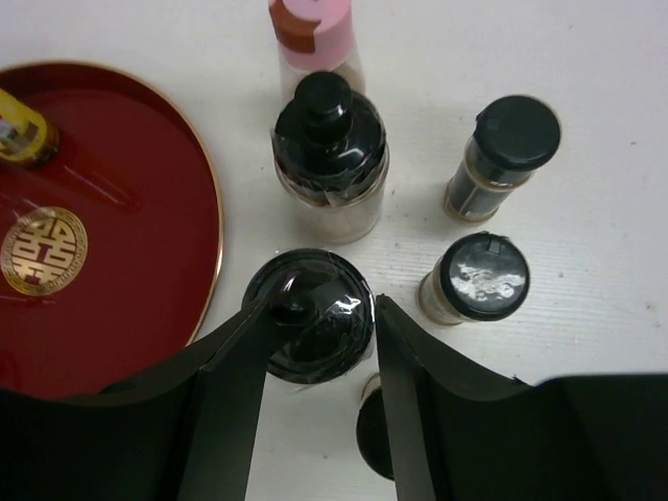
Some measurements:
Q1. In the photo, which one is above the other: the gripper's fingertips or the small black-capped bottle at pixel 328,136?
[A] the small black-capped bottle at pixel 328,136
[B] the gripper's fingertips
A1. A

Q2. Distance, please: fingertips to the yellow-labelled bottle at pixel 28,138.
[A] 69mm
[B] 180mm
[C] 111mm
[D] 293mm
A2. D

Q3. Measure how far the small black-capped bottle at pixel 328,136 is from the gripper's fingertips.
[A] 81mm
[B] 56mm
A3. A

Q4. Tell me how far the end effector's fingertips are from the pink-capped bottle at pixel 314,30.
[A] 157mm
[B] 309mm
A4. A

